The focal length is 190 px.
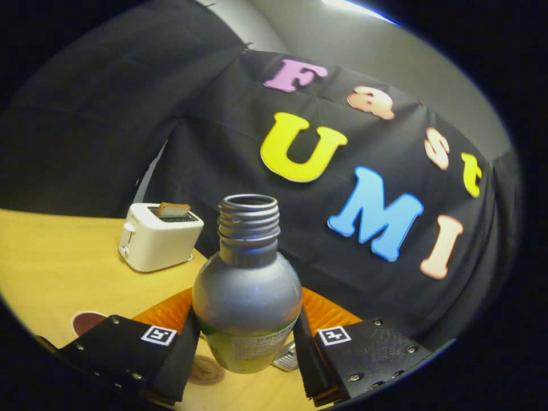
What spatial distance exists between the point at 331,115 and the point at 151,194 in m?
1.012

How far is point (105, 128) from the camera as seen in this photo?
499mm

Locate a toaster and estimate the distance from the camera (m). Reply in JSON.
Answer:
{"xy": [159, 236], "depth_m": 0.367}

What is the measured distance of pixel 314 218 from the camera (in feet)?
2.162

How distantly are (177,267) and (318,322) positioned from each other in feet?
1.660

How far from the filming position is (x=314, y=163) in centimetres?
68.7

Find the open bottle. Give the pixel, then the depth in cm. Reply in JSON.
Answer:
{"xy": [246, 297], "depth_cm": 7.7}

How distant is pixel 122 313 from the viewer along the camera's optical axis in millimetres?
197

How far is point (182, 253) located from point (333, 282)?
52.5cm

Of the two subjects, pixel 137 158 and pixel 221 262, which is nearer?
pixel 221 262

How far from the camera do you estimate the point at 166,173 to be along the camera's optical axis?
33.46 inches

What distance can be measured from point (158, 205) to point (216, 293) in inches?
19.73

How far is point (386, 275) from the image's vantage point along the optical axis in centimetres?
56.2

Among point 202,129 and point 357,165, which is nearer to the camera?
point 357,165

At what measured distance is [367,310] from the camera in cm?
54.5

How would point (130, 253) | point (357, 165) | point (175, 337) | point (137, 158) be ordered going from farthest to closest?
point (137, 158) > point (357, 165) > point (130, 253) > point (175, 337)

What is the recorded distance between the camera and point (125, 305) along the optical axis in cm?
22.1

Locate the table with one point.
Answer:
(52, 273)

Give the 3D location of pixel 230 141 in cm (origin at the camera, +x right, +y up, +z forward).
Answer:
(-18.4, 33.1, 77.4)

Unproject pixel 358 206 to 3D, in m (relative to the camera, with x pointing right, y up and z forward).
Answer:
(0.306, -0.003, 0.631)
